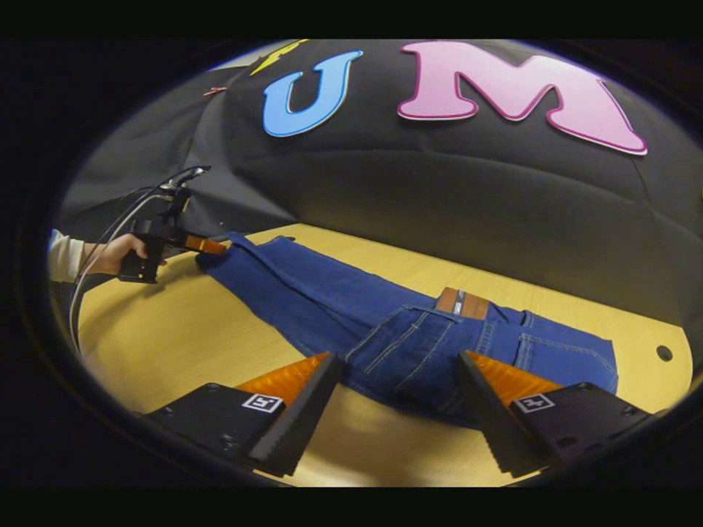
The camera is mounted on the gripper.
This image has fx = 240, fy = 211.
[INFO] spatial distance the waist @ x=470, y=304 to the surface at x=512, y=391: 8.3 inches
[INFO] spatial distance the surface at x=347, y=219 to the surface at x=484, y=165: 13.8 inches
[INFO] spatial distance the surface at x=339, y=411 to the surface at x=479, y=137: 16.8 inches
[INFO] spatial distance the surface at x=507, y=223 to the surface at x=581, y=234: 5.2 inches
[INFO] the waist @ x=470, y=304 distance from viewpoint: 10.6 inches
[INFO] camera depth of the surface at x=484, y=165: 11.3 inches
